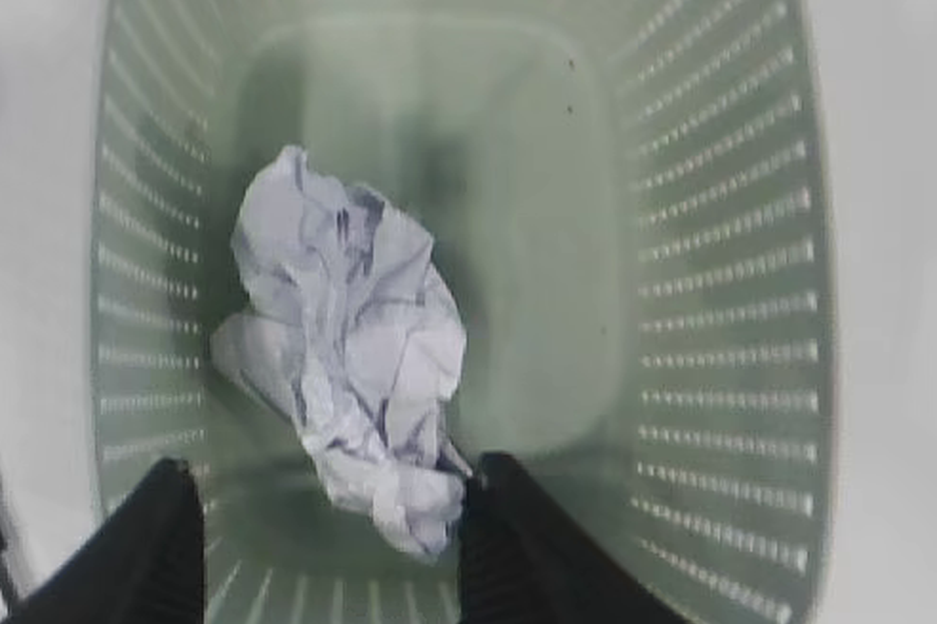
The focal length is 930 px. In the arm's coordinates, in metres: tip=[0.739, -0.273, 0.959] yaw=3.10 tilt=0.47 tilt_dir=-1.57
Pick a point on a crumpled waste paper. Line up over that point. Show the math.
Crumpled waste paper: at (351, 349)
Spot straight below the gripper: (329, 414)
Error right in the picture ≈ 0.005 m
Error up in the picture ≈ 0.015 m
Picture right, in the arm's axes = (cos(yaw), sin(yaw)) = (cos(3.10), sin(3.10)) = (-0.999, 0.042)
Picture up, in the arm's axes = (-sin(yaw), cos(yaw)) = (-0.042, -0.999)
Move = error right · picture right + error up · picture up = 0.005 · (-0.999, 0.042) + 0.015 · (-0.042, -0.999) = (-0.006, -0.015) m
New position = tip + move = (0.739, -0.273) + (-0.006, -0.015) = (0.733, -0.288) m
Length of the move = √((-0.006)² + (-0.015)²) = 0.016 m
Already lined up (within 0.02 m)? 0.016 < 0.02, so yes
